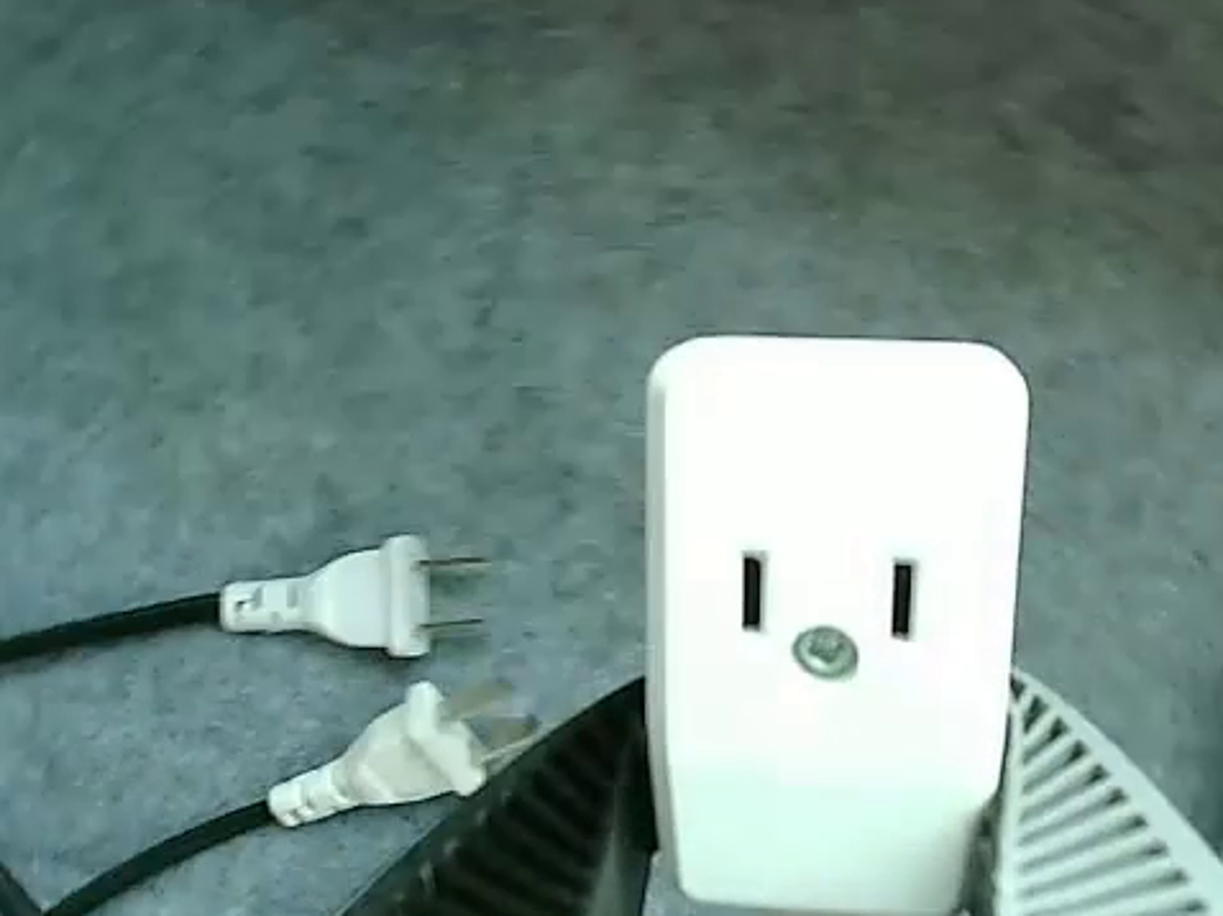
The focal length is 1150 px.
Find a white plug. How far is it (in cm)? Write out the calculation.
Pixel: (832, 477)
Endpoints: (651, 660), (1009, 660)
Size in the image = 1009 - 651 = 358 px
Physical size ≈ 3.3 cm
Depth = focal length · physical size / size in the image = 1150 · 3.3 / 358 = 10.6 cm
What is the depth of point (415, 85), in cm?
24.7
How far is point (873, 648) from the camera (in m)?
0.104
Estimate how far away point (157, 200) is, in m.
0.239
